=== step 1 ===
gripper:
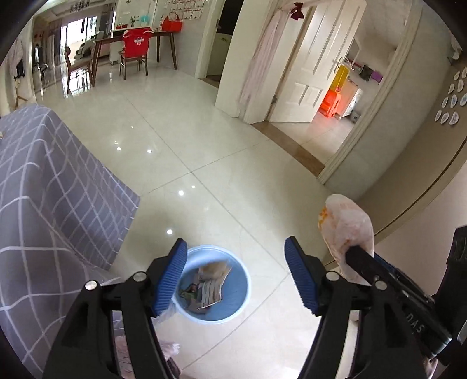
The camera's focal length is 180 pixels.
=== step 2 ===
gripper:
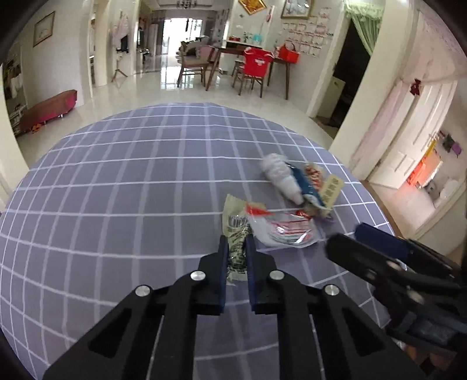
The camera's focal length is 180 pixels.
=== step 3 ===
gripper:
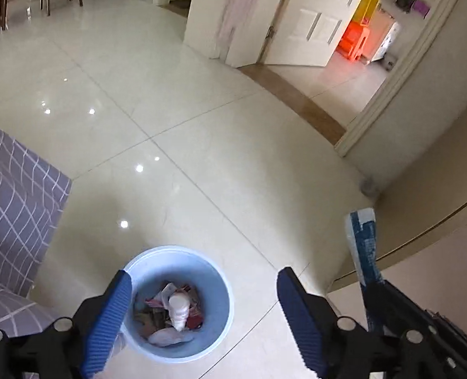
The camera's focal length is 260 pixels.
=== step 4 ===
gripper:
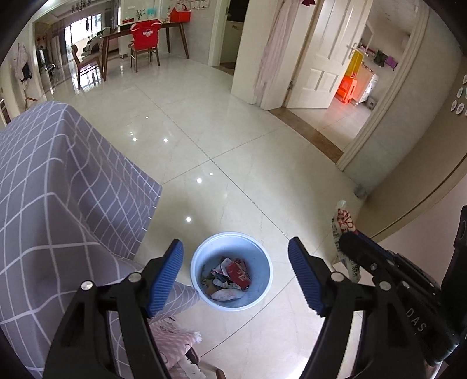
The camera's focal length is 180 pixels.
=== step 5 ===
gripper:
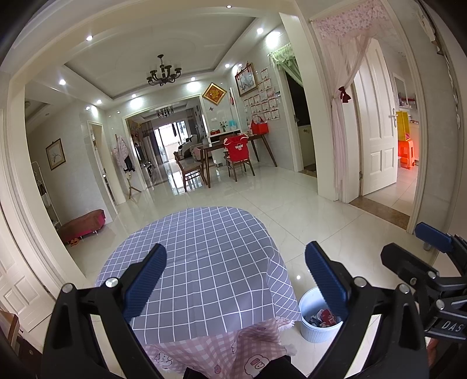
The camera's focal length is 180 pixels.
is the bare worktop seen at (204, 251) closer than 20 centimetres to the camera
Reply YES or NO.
NO.
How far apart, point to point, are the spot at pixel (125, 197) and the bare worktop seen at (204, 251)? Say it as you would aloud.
Four hundred twenty-eight centimetres.
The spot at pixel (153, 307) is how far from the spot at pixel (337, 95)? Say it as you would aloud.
One hundred ninety centimetres.
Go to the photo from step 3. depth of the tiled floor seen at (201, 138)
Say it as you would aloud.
One hundred seven centimetres.
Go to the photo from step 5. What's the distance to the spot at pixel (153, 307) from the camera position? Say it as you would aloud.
Thirty centimetres.
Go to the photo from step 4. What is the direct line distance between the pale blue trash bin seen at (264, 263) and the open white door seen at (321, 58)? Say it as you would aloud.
One hundred eighty-one centimetres.
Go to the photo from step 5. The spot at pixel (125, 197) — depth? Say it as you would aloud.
Three hundred eighty-seven centimetres.
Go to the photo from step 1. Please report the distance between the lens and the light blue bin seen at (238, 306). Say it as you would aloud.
Forty-six centimetres.
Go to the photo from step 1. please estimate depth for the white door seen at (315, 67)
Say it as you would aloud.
One hundred thirty-three centimetres.
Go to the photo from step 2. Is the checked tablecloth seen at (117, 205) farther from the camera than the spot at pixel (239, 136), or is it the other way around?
The spot at pixel (239, 136).
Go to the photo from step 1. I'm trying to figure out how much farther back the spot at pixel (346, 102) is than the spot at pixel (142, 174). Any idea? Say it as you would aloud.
One hundred forty-five centimetres.
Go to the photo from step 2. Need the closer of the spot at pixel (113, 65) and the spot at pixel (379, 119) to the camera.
The spot at pixel (379, 119).
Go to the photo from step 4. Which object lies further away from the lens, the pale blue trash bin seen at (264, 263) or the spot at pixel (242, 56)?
The spot at pixel (242, 56).
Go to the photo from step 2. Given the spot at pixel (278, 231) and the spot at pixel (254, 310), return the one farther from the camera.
The spot at pixel (278, 231).
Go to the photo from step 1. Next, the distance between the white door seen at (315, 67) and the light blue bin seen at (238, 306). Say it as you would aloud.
One hundred ninety-eight centimetres.
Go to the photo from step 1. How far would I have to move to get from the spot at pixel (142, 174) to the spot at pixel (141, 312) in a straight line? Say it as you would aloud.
One hundred two centimetres.
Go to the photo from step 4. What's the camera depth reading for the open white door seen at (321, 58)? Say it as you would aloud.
One hundred twenty centimetres.
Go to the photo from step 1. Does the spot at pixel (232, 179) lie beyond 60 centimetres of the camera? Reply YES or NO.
YES.
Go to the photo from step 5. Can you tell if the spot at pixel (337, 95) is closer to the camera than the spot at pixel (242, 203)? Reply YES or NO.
YES.
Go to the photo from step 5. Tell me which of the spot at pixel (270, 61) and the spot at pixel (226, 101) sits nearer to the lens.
The spot at pixel (270, 61).
